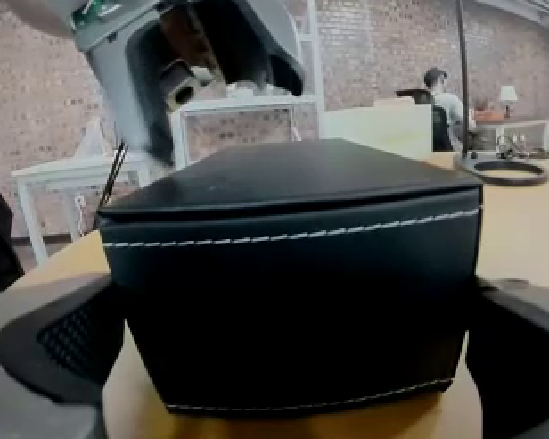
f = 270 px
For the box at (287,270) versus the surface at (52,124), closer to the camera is the box at (287,270).
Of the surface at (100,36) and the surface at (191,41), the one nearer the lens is the surface at (100,36).
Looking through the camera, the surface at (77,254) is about 26.6 cm away.
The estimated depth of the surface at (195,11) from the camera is 14.0 cm.
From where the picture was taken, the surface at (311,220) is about 7.6 cm away.
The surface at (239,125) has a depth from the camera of 208.1 cm.
